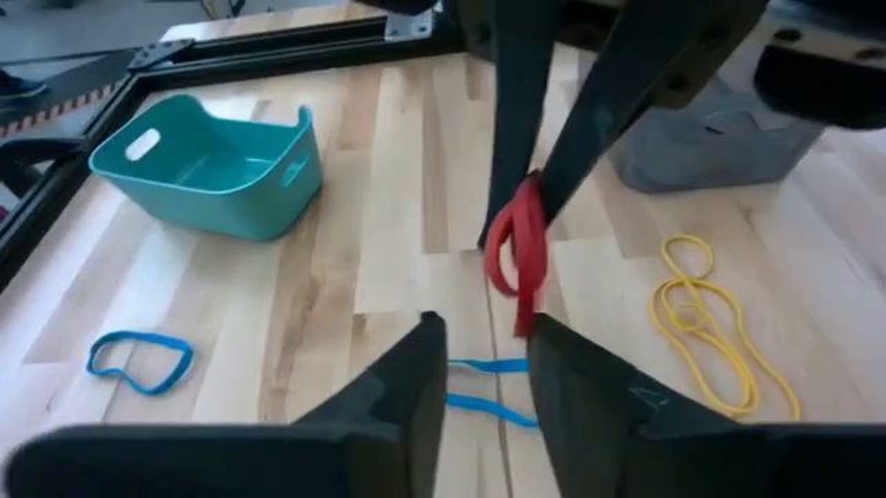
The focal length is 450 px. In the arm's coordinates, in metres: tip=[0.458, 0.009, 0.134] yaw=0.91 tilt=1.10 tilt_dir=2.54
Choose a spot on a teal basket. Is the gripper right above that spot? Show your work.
Teal basket: at (219, 174)
Spot straight below the gripper: (502, 491)
Gap right in the image ≈ -0.227 m
Gap up in the image ≈ 0.255 m
Image right, in the arm's axes = (cos(yaw), sin(yaw)) = (cos(0.91), sin(0.91)) = (0.614, 0.790)
Image up, in the arm's axes = (-sin(yaw), cos(yaw)) = (-0.790, 0.614)
Move = gap right × image right + gap up × image up = -0.227 × (0.614, 0.790) + 0.255 × (-0.790, 0.614) = (-0.341, -0.023) m
Goal = tip + move = (0.458, 0.009) + (-0.341, -0.023) = (0.117, -0.014) m
Length of the move = √((-0.341)² + (-0.023)²) = 0.342 m
Lined up (within 0.02 m)? 0.342 ≥ 0.02, so no
